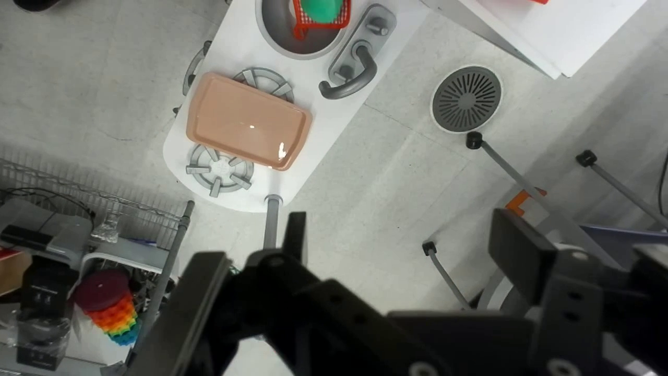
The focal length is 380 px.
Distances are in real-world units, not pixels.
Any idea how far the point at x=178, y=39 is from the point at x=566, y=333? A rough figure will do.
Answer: 1.2 m
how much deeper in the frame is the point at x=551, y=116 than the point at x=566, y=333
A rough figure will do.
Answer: 1.2 m
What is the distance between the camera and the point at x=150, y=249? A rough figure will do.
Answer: 1.3 m
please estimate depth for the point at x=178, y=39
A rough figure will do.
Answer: 1.1 m
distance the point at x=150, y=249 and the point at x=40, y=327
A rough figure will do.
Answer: 0.4 m
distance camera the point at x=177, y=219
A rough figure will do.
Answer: 1.4 m
